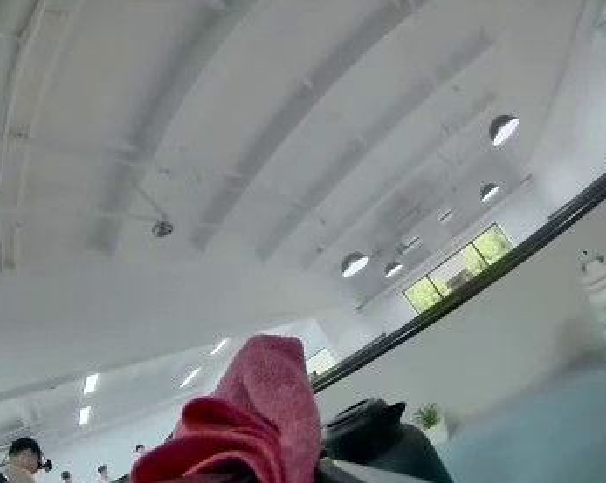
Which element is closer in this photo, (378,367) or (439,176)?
(378,367)

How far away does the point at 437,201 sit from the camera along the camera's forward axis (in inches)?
222.12

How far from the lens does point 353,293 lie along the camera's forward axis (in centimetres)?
665.7

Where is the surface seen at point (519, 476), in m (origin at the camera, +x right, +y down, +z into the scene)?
(0.304, 0.283, 0.197)

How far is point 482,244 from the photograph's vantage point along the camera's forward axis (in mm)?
5461

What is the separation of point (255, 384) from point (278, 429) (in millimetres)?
20

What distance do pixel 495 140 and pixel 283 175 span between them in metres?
3.013

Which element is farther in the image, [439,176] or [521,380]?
[439,176]

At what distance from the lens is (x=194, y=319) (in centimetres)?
308.7

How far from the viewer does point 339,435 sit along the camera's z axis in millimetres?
222

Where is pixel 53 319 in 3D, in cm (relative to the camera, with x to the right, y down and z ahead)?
(-241.3, 56.3, 188.0)

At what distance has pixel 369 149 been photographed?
4266 mm

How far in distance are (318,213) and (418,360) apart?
444.5 centimetres

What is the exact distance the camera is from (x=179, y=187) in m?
3.087

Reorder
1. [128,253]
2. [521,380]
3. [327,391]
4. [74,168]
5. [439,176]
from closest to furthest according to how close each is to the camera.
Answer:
[521,380] < [327,391] < [74,168] < [128,253] < [439,176]

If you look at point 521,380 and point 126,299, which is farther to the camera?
point 126,299

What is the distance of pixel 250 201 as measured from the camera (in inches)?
157.81

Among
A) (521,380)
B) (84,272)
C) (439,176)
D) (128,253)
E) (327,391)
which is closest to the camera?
(521,380)

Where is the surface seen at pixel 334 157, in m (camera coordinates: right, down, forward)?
(0.495, -1.352, 4.356)

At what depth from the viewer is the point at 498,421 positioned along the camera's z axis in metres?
0.356

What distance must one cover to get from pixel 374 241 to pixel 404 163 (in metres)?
1.954

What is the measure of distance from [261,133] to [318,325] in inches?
148.97

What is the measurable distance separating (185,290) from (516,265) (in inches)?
138.06
